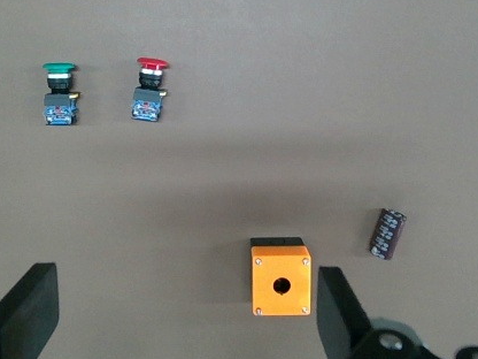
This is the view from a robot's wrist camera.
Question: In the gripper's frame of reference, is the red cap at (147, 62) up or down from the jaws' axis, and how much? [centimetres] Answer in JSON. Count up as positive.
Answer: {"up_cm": 8.0}

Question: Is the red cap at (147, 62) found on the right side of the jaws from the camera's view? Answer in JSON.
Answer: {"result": false}

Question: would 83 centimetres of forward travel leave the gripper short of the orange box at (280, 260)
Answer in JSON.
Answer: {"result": false}

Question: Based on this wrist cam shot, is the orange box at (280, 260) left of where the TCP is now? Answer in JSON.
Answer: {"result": false}

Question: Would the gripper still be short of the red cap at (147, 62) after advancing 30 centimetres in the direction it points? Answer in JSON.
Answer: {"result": true}

